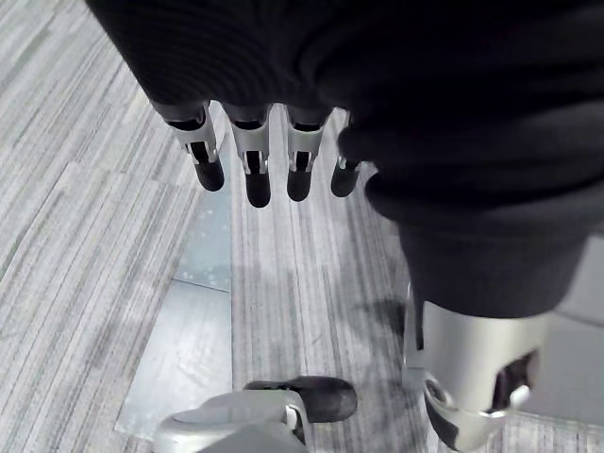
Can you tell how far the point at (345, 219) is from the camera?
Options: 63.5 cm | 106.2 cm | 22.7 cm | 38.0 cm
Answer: 63.5 cm
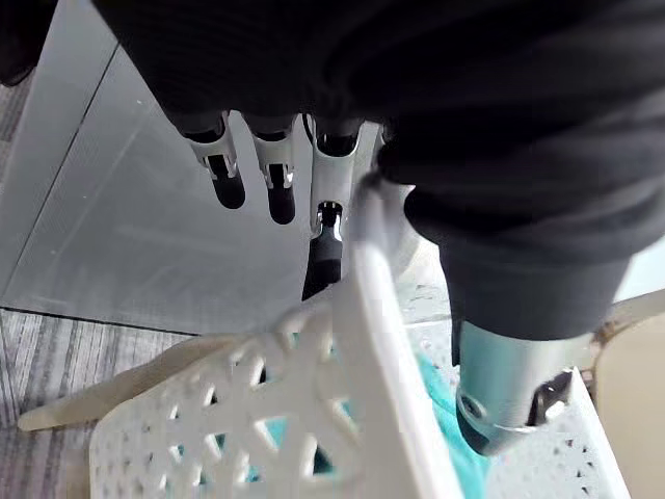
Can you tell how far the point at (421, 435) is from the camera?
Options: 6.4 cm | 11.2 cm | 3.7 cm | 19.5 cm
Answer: 6.4 cm
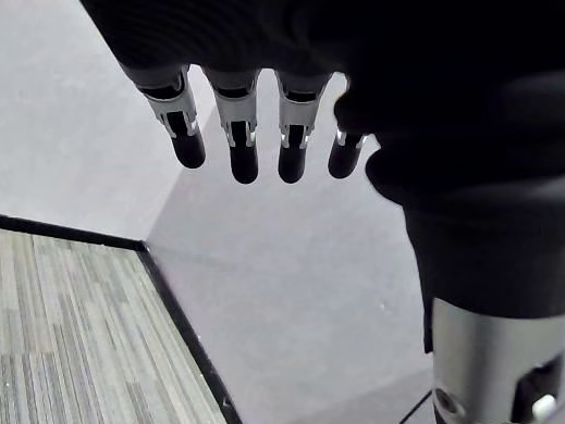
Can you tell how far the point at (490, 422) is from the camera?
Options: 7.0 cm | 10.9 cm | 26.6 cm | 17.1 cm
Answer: 7.0 cm
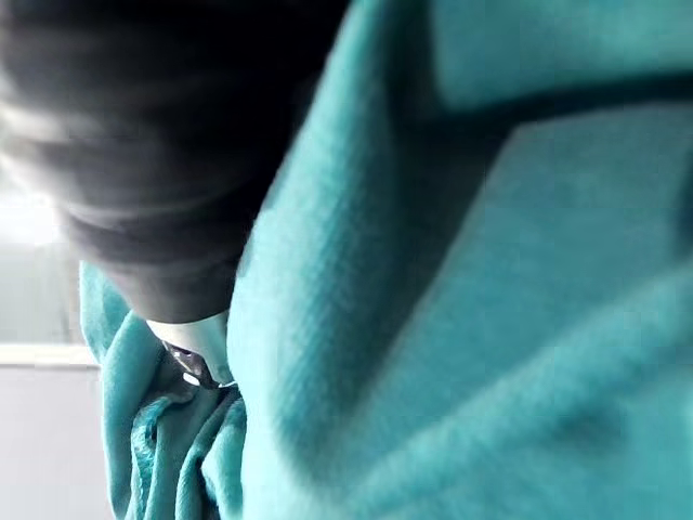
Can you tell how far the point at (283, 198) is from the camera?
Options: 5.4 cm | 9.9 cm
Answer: 5.4 cm
